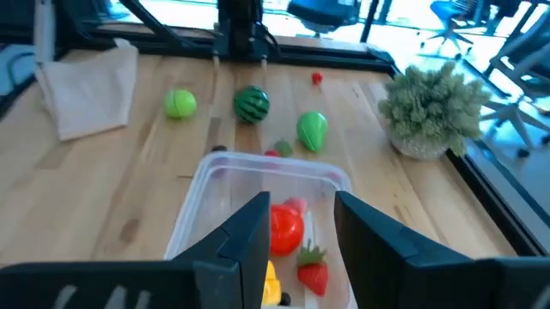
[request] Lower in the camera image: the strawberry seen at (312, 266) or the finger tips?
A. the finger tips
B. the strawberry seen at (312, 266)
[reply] B
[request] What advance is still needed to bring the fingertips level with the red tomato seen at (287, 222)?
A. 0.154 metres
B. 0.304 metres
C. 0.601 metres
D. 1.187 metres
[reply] A
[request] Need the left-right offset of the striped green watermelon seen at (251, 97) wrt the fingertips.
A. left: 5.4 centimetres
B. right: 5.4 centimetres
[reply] A
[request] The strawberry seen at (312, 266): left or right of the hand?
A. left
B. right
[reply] B
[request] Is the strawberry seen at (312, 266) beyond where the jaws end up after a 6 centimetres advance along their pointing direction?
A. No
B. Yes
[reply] B
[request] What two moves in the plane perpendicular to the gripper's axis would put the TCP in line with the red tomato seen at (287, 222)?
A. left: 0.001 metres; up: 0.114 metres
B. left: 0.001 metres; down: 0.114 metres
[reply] B
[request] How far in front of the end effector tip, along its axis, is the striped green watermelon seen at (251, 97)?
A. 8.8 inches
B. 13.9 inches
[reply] B
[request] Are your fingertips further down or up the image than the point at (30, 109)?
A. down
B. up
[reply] A
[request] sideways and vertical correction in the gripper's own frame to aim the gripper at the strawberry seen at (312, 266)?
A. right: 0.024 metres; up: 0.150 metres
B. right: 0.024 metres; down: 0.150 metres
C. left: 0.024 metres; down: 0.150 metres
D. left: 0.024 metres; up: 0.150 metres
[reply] B
